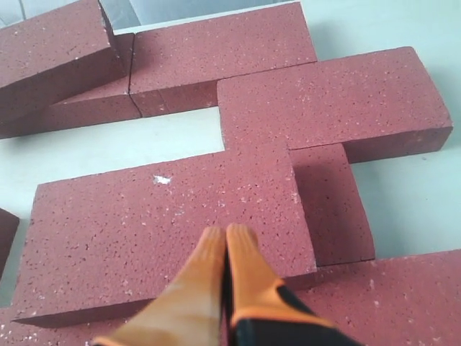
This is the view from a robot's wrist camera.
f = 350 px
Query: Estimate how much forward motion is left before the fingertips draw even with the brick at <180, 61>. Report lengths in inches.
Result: 15.0 in
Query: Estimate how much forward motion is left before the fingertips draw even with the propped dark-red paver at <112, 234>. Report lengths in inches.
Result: 6.1 in
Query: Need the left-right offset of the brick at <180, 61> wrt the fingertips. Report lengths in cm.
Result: Left by 5.9 cm
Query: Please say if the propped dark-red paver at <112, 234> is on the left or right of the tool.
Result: Left
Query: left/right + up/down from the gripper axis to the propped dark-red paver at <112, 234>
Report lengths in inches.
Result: Left by 3.7 in, then down by 3.6 in
